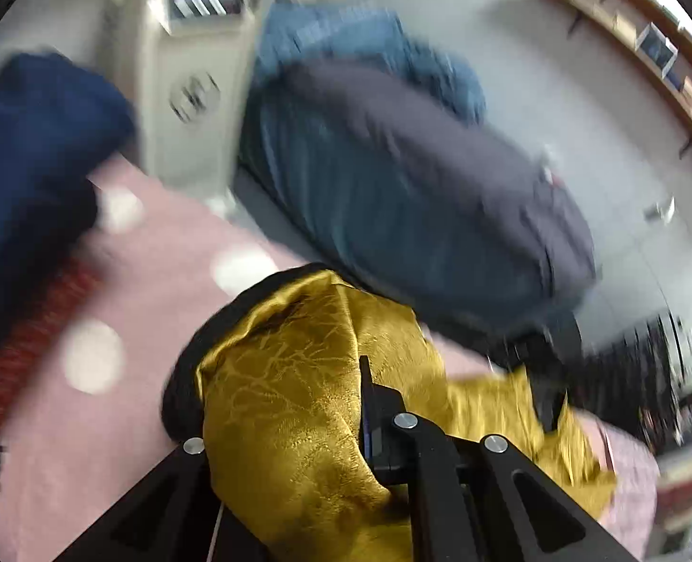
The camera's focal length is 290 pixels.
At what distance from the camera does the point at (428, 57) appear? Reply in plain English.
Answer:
Roughly 84.2 centimetres.
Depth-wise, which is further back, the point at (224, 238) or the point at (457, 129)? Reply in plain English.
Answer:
I'd go with the point at (457, 129).
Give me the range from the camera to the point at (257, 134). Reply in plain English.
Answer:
92.1 centimetres from the camera.
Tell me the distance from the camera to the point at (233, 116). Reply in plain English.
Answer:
About 71.7 centimetres from the camera.
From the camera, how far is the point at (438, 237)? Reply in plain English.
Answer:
70.5 centimetres from the camera.
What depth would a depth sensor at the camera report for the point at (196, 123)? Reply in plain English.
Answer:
63.6 centimetres from the camera.
